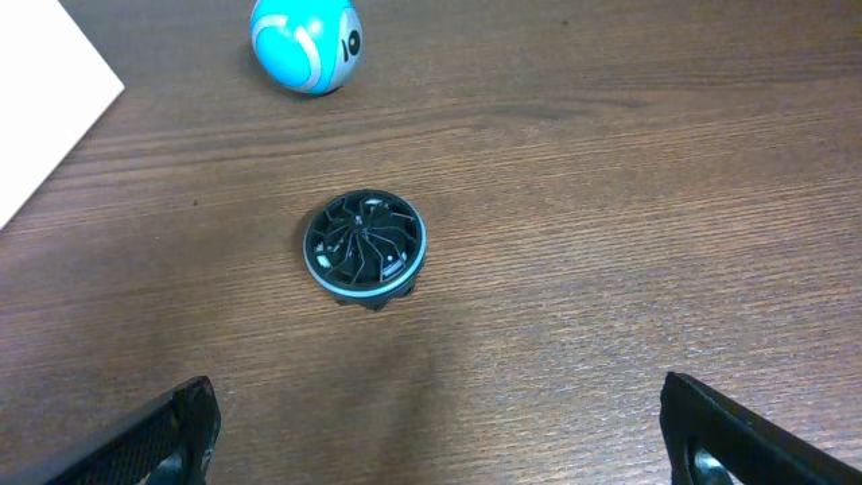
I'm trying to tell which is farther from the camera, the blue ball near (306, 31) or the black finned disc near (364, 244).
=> the blue ball
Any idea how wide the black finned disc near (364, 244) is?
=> 0.053 meters
